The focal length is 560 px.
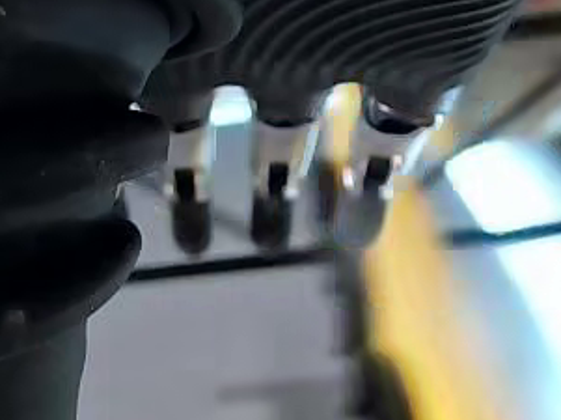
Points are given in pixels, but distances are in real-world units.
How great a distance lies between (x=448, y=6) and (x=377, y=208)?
0.10 metres

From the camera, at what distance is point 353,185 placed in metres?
0.18

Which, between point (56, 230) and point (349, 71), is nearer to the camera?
point (56, 230)

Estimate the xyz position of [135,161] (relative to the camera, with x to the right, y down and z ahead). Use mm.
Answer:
(-19, -6, 74)

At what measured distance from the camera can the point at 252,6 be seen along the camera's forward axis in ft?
0.29

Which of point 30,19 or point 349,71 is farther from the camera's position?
point 349,71

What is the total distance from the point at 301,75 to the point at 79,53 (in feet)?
0.16

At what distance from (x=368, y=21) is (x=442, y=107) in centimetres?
5.2

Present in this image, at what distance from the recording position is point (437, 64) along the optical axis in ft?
0.36

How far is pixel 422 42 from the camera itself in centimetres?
10.1

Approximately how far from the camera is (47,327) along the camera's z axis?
65 mm

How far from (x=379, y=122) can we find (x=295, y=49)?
2.51 inches

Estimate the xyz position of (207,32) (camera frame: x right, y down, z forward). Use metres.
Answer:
(-0.010, -0.023, 0.081)

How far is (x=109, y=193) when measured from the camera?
7.3 centimetres

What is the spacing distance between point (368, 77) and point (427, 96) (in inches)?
0.89

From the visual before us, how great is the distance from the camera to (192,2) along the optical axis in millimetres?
72

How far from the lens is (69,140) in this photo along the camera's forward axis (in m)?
0.06

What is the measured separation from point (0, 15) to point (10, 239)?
0.02 m

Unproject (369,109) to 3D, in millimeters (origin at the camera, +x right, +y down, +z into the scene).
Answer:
(22, -24, 151)

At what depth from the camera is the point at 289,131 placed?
0.515 feet
